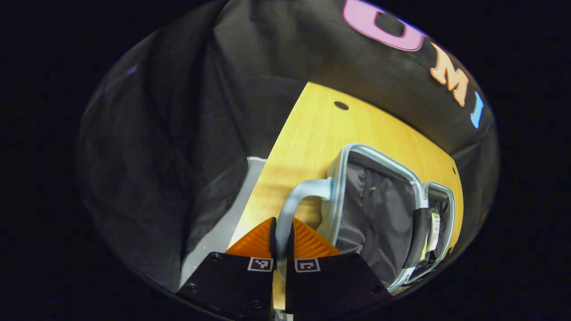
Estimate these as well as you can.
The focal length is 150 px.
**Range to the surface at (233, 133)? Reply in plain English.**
From where the picture was taken, the surface at (233, 133) is about 0.690 meters away.

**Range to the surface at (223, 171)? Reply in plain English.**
From where the picture was taken, the surface at (223, 171) is about 0.785 meters away.

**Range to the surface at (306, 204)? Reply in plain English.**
From where the picture was taken, the surface at (306, 204) is about 0.233 meters away.

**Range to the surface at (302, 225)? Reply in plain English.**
From where the picture was taken, the surface at (302, 225) is about 0.120 meters away.

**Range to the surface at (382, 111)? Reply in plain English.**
From where the picture was taken, the surface at (382, 111) is about 0.452 meters away.

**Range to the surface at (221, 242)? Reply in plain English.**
From where the picture was taken, the surface at (221, 242) is about 0.744 meters away.

